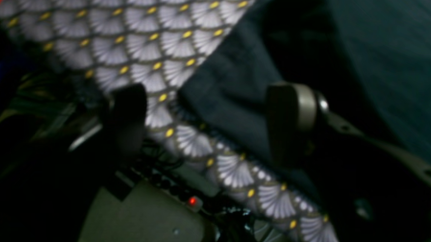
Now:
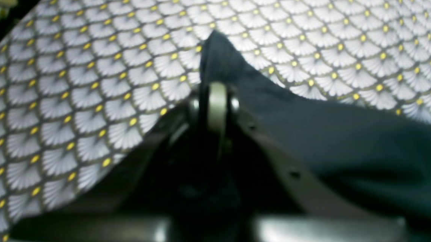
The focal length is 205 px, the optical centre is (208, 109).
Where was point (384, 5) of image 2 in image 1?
out of view
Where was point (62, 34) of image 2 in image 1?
out of view
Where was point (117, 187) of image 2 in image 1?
on the gripper
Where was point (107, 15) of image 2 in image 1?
out of view
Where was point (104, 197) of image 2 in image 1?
on the gripper
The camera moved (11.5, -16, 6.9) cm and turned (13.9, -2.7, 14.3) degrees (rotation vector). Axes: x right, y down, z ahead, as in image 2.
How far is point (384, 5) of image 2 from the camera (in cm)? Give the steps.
In image 1: out of view, so can't triangulate
Depth by eye ≈ 23.6 cm
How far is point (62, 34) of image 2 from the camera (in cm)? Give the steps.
In image 1: out of view, so can't triangulate
Depth by eye ≈ 23.5 cm
